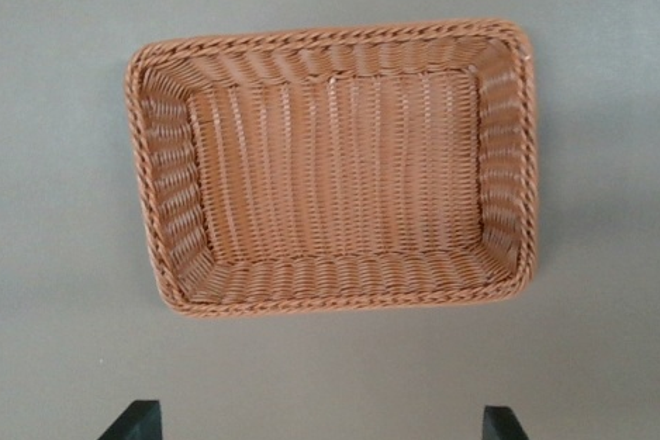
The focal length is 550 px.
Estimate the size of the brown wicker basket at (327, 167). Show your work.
True span ≈ 34.4 cm
Edge pixels: (139, 181), (535, 156)
Span in the image = √((535 − 139)² + (181 − 156)²) = 397 px
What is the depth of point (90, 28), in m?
0.508
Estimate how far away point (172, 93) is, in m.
0.496
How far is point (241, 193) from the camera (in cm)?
53.5
